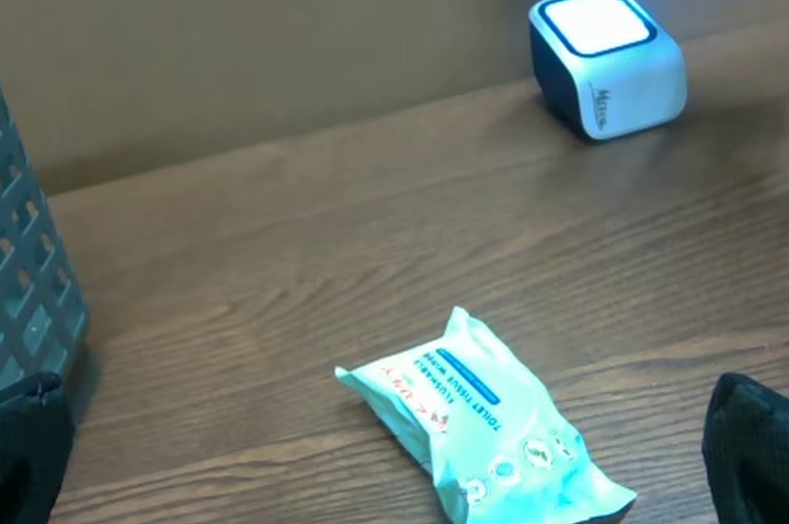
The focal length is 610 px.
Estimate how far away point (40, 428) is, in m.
0.09
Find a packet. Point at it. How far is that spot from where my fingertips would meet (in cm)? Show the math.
Where the fingertips would meet: at (372, 407), depth ≈ 9.5 cm
Packet: at (456, 396), depth ≈ 26.0 cm
Forward = object depth − fingertip depth = 26.0 − 9.5 = 16.5 cm
Right of the fingertips ≈ 3.5 cm
Down from the fingertips ≈ 5.4 cm
Distance = √(forward² + right² + down²) = √(16.5² + 3.5² + 5.4²) = 17.7 cm
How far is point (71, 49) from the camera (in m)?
0.58
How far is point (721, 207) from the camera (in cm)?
37.9
